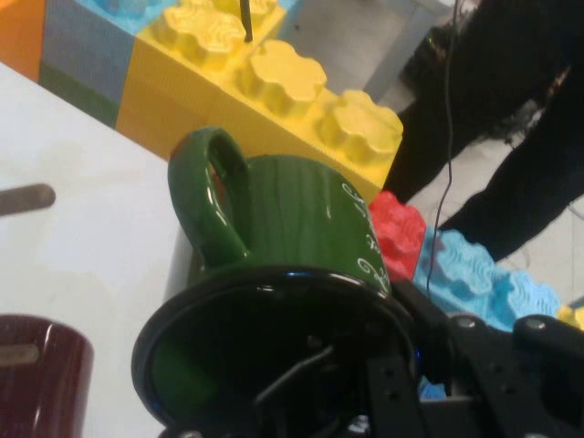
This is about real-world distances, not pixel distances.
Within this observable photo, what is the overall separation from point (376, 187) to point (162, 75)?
1.241ft

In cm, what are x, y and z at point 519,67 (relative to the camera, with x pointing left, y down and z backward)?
(-38.3, -25.6, -94.0)

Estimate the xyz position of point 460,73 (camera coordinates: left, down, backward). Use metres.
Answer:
(-0.302, -0.261, -1.001)

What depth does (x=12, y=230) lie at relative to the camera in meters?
0.49

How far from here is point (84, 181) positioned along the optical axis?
54.7cm

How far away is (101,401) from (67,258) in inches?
5.20

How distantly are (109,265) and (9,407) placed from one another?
0.22 metres

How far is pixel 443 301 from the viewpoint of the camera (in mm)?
1003

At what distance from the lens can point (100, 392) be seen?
446mm

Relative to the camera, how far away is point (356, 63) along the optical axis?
6.400ft

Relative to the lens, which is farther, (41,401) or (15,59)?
(15,59)

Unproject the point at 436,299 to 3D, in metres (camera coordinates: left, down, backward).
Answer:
(-0.261, 0.148, -1.004)

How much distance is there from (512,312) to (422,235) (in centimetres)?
20.7

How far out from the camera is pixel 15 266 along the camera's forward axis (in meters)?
0.47

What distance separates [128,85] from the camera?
896 millimetres

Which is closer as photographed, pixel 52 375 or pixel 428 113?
pixel 52 375

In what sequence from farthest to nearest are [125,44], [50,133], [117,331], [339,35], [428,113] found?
[339,35] → [428,113] → [125,44] → [50,133] → [117,331]

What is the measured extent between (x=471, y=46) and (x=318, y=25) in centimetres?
111.2

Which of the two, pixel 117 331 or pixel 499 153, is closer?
pixel 117 331

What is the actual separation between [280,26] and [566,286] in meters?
1.34

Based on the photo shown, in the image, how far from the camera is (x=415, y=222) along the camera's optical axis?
1.04 m

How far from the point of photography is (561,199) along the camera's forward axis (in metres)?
1.01

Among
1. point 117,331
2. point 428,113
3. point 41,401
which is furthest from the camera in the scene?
point 428,113
